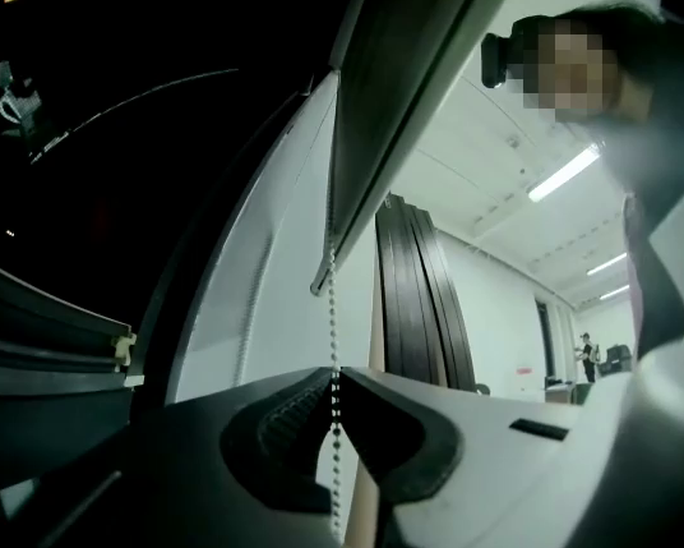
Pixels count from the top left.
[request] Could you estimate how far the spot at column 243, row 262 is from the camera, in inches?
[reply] 10.6 in
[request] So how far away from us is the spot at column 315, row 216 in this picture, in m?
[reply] 0.349 m
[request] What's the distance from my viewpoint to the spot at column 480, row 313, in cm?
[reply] 211.0 cm
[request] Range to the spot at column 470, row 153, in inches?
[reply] 59.9 in
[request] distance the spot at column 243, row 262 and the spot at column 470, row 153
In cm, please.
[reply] 222.2 cm
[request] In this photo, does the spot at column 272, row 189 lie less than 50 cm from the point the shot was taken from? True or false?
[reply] True
